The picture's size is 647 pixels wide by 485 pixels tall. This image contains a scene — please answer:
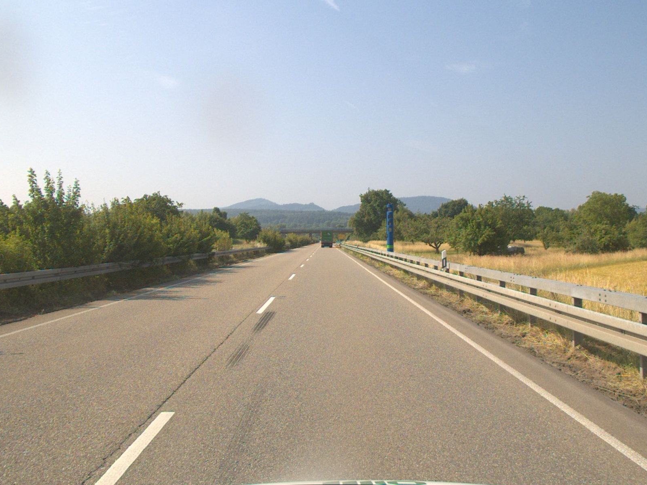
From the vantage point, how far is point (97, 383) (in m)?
7.15

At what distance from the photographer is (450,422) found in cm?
560

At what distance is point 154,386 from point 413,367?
3.05 meters

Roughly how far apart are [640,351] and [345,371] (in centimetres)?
323

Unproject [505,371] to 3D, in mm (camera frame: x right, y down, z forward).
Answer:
(2162, 1461, 7709)

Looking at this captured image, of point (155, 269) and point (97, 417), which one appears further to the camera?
point (155, 269)

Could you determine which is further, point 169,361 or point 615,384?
point 169,361

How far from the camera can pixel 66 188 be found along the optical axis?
18.1 metres

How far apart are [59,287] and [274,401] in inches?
506

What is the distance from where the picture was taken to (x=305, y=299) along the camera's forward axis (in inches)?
674

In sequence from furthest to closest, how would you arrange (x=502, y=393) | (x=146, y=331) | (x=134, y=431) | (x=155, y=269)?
1. (x=155, y=269)
2. (x=146, y=331)
3. (x=502, y=393)
4. (x=134, y=431)

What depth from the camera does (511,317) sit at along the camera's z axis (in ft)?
41.9

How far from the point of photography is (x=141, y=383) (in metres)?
7.04

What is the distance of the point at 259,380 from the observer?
717cm

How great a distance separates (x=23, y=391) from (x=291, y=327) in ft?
18.0

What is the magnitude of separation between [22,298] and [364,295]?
879 cm

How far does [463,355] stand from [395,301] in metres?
8.04

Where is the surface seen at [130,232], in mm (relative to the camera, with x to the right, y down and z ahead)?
(-6499, -328, 22117)

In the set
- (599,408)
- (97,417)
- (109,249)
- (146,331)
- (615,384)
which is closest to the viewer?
(97,417)

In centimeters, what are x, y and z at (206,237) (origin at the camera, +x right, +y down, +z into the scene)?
(-662, -26, 3701)

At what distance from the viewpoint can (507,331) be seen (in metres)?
12.0

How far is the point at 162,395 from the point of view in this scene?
21.1 feet

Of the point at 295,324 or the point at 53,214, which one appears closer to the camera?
the point at 295,324
